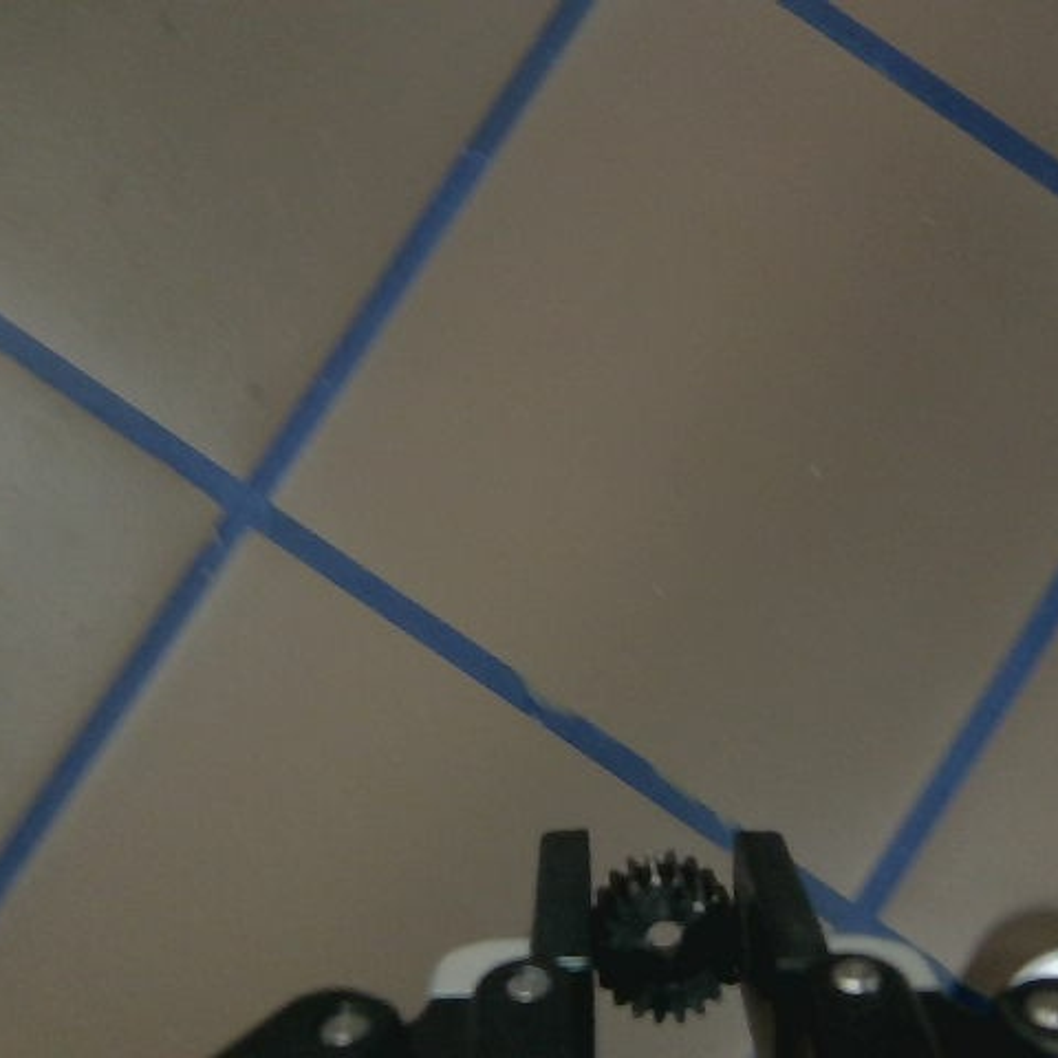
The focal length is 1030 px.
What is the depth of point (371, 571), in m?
0.34
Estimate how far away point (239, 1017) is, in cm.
33.5
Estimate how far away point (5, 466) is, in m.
0.34
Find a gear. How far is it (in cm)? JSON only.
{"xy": [662, 920], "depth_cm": 13.3}
